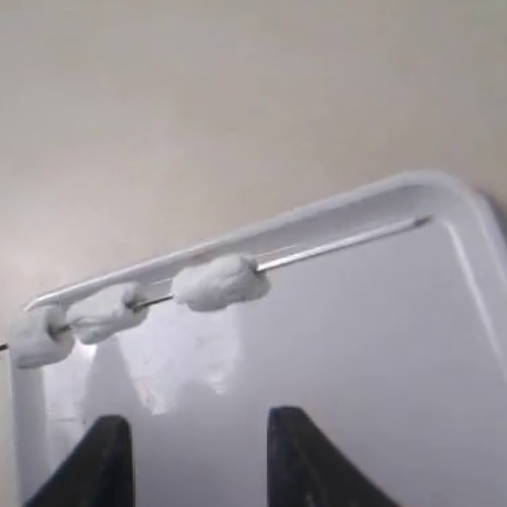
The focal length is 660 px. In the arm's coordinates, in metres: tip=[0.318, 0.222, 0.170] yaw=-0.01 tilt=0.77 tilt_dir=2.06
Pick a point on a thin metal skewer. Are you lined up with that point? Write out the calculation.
Thin metal skewer: pixel (392, 230)
Going straight down, the gripper lands at: (370, 484)
Gap right in the picture ≈ 0.018 m
Gap up in the picture ≈ 0.113 m
Picture right, in the arm's axes = (cos(yaw), sin(yaw)) = (cos(-0.01), sin(-0.01)) = (1.000, -0.010)
Picture up, in the arm's axes = (-sin(yaw), cos(yaw)) = (0.010, 1.000)
Move = gap right × picture right + gap up × picture up = 0.018 × (1.000, -0.010) + 0.113 × (0.010, 1.000) = (0.019, 0.113) m
New position = tip + move = (0.318, 0.222) + (0.019, 0.113) = (0.337, 0.335) m
Length of the move = √(0.019² + 0.113²) = 0.115 m
Lined up (within 0.02 m)? 0.115 ≥ 0.02, so no
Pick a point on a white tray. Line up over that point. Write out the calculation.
White tray: pixel (404, 338)
Going straight down, the gripper lands at: (370, 484)
Gap right in the picture ≈ 0.019 m
Gap up in the picture ≈ 0.061 m
Picture right, in the arm's axes = (cos(yaw), sin(yaw)) = (cos(-0.01), sin(-0.01)) = (1.000, -0.010)
Picture up, in the arm's axes = (-sin(yaw), cos(yaw)) = (0.010, 1.000)
Move = gap right × picture right + gap up × picture up = 0.019 × (1.000, -0.010) + 0.061 × (0.010, 1.000) = (0.020, 0.061) m
New position = tip + move = (0.318, 0.222) + (0.020, 0.061) = (0.338, 0.283) m
Length of the move = √(0.020² + 0.061²) = 0.064 m
Already lined up (within 0.02 m)? 0.064 ≥ 0.02, so no
